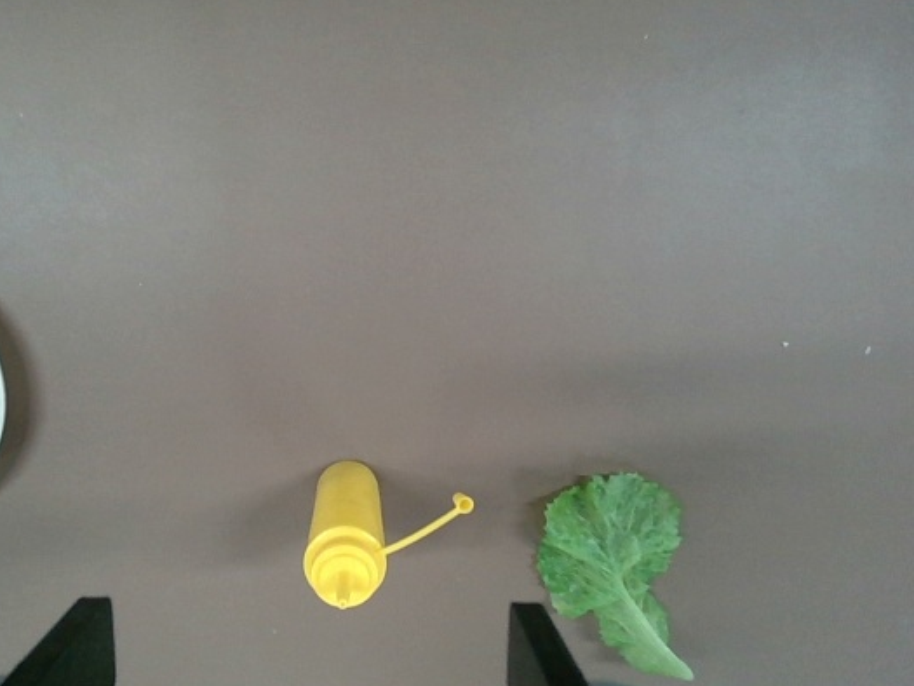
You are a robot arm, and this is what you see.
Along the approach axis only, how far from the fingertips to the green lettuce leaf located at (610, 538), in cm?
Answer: 33.6 cm.
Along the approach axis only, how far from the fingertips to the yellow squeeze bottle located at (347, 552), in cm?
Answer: 20.5 cm.
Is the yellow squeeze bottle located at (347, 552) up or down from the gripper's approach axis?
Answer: Down.
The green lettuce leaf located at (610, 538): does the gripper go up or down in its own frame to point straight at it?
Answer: Down.
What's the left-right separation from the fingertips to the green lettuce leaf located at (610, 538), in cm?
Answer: 20.4 cm to the right.
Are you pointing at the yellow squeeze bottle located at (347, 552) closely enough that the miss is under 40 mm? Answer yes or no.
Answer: No.
